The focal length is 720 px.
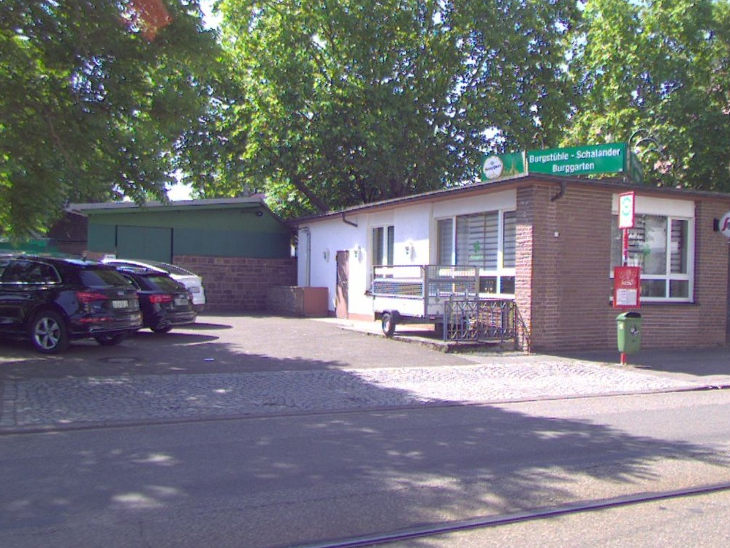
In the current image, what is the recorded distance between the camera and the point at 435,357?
12.7m

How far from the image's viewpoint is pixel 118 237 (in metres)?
24.3

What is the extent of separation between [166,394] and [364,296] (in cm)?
1260

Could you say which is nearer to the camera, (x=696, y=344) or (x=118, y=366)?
(x=118, y=366)

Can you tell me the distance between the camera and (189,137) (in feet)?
93.5

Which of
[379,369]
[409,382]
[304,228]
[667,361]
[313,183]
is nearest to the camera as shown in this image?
[409,382]

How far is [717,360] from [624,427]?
7262mm

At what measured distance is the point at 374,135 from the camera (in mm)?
22758

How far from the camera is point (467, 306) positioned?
49.8ft

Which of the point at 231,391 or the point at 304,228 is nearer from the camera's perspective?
the point at 231,391

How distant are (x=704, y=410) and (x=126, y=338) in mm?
10054

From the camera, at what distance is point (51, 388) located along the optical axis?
865 cm

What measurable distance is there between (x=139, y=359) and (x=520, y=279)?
7.65 metres

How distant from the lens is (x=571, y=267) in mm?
15030

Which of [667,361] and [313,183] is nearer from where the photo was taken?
[667,361]

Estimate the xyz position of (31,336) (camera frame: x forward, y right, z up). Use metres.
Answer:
(12.31, -5.80, -1.05)

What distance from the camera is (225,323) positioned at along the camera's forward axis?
17.3 metres

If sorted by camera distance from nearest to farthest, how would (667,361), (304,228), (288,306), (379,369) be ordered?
(379,369), (667,361), (288,306), (304,228)

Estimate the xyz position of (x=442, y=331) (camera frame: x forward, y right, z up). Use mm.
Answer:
(14348, 1530, -1093)

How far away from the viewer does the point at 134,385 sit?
915cm

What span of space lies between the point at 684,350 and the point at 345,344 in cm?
697

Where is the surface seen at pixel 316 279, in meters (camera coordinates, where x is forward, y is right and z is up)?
(23.36, -1.60, -0.18)

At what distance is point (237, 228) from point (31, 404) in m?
18.6
